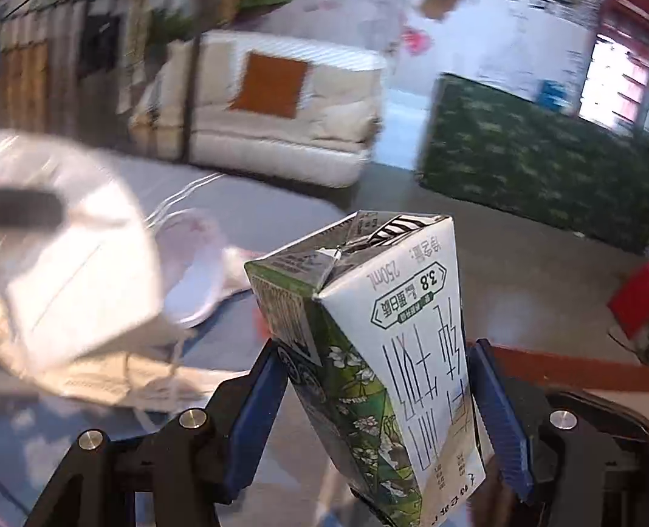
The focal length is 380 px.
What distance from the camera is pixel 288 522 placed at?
0.164 m

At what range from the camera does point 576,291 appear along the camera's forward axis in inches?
55.56

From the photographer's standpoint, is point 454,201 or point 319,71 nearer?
point 319,71

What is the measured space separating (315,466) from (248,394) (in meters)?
0.135

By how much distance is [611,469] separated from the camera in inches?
2.03

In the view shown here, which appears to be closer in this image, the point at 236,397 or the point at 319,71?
the point at 236,397

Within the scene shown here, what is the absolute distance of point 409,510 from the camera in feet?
0.360

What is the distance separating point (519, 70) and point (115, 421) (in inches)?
107.22

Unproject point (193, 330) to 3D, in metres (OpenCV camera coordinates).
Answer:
(-0.112, 0.056, 0.302)

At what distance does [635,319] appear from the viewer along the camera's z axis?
1132 mm

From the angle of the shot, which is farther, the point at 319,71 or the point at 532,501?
the point at 319,71

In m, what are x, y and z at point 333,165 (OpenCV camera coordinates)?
(0.028, -0.370, 1.384)

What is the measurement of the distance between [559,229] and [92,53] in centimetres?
283.4

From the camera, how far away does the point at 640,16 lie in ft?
4.787

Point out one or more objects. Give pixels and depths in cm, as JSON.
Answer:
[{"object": "green-and-white milk carton", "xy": [396, 347], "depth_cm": 9.1}]

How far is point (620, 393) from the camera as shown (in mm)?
1053

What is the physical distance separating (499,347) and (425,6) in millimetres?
2174

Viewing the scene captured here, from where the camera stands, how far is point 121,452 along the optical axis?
0.070m
